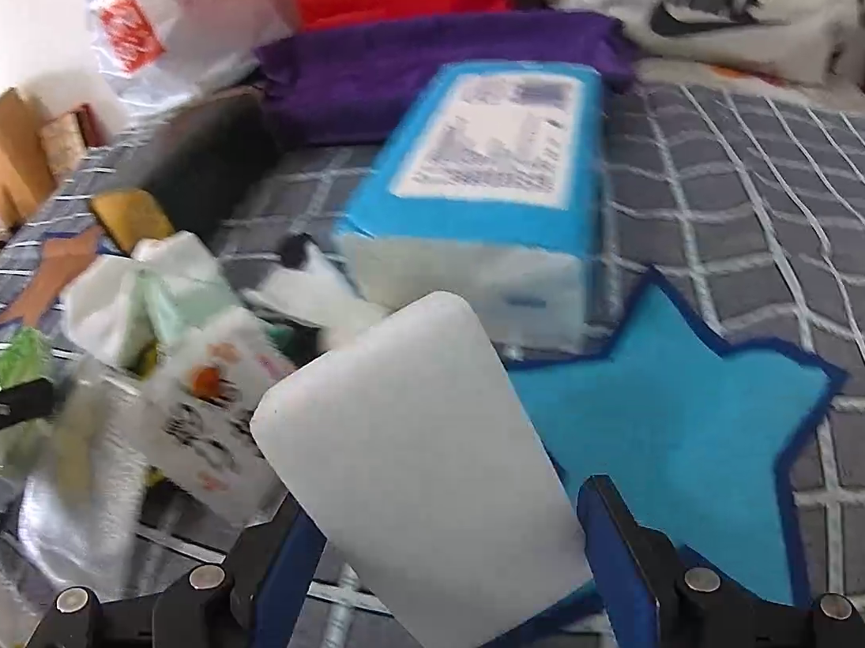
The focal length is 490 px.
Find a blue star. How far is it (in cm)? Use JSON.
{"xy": [697, 425], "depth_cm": 15.9}
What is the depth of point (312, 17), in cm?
42.0
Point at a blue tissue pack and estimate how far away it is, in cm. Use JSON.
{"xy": [477, 200], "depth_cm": 16.6}
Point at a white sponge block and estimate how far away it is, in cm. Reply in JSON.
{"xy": [403, 439], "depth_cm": 9.2}
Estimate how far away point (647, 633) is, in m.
0.064
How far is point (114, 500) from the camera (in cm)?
15.5
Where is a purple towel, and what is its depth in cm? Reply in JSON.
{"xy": [341, 86], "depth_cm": 37.7}
